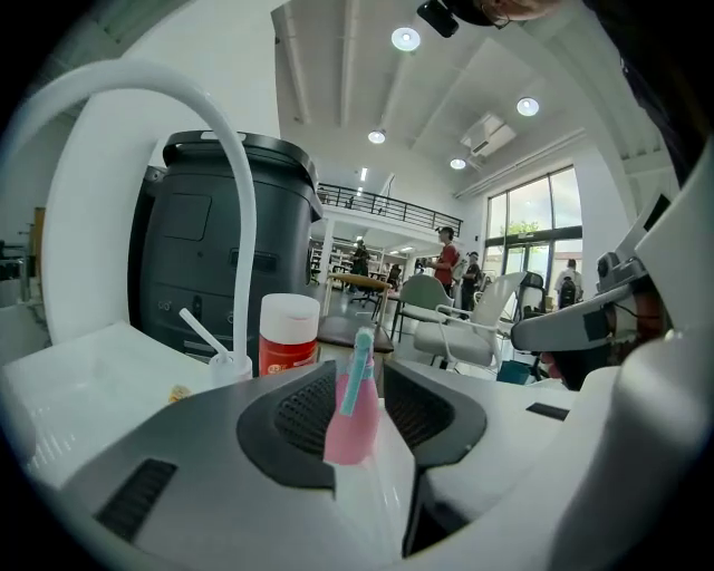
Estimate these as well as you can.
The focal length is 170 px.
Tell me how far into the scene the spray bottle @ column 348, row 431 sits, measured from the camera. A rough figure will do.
The depth is 16 cm.
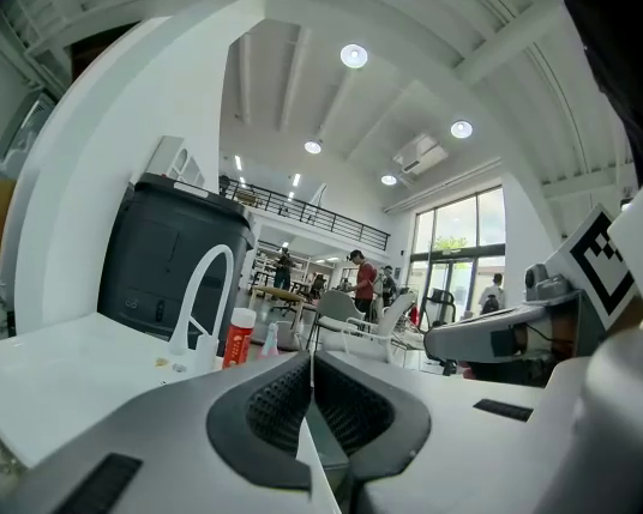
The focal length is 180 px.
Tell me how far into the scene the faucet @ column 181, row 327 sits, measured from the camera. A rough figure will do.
The depth is 20 cm.
